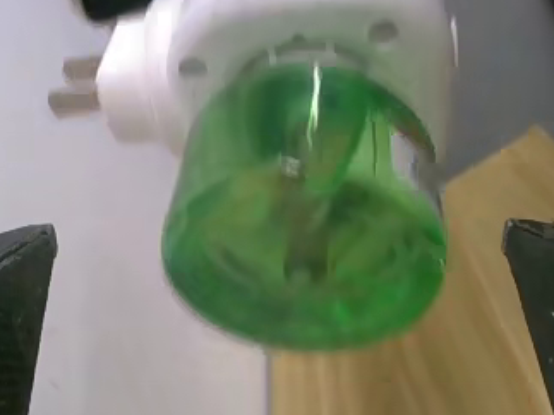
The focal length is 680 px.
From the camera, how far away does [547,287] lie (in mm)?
94

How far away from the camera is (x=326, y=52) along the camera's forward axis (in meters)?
0.115

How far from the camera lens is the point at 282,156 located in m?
0.101

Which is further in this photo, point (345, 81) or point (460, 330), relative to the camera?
point (460, 330)

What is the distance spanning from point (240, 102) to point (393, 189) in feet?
0.093

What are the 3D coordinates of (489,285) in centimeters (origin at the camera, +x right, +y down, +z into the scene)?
(14.8, 5.4, 48.4)

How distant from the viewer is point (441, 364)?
0.457 meters

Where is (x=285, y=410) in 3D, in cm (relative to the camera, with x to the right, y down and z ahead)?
(0.6, 15.9, 53.4)

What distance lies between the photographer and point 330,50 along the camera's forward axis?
0.115 m

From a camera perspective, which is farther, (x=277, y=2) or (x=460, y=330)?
(x=460, y=330)

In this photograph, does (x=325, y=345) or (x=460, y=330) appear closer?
(x=325, y=345)

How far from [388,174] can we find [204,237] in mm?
29

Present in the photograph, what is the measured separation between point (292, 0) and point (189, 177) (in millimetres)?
36

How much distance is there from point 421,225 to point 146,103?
0.205ft

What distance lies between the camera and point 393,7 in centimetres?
11.4

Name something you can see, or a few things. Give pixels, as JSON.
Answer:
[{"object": "bottle", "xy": [304, 216]}]

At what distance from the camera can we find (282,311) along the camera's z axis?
106 millimetres

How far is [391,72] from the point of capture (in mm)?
120
